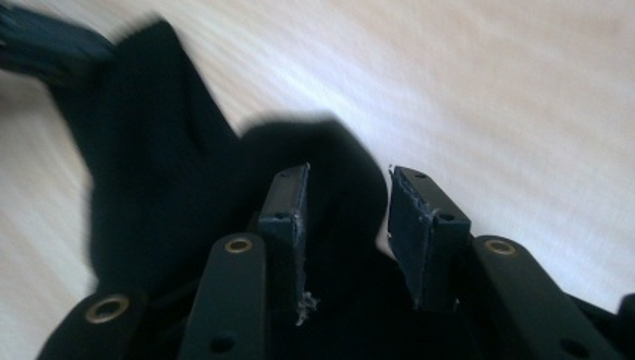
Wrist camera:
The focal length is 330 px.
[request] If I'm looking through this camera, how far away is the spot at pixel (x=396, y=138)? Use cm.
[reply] 15.2 cm
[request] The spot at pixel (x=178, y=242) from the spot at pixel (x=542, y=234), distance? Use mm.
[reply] 152 mm
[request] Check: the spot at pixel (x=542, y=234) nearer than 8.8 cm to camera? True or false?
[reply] false
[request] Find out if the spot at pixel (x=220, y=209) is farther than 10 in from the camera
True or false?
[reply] false
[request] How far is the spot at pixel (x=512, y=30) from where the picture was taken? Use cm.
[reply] 16.3 cm
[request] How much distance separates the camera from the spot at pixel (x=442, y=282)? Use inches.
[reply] 2.9 in
